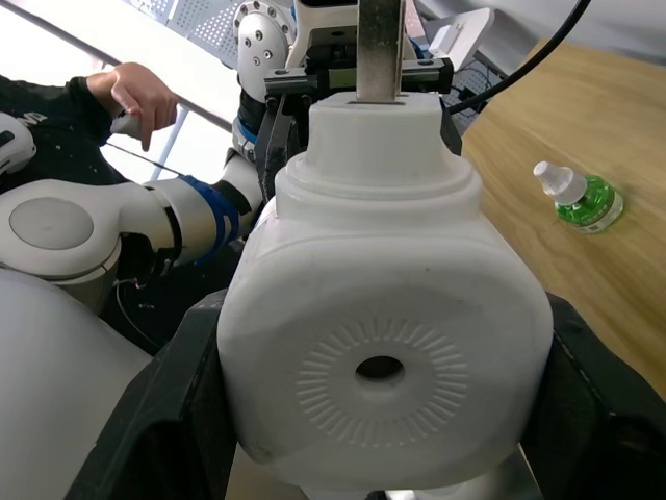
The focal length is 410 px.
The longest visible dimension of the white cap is forty-seven millimetres.
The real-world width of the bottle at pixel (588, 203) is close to forty-two millimetres.
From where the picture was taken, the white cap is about three hundred thirty-five millimetres away.
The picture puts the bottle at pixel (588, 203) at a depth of three hundred forty-two millimetres.
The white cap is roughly twenty-seven millimetres across.
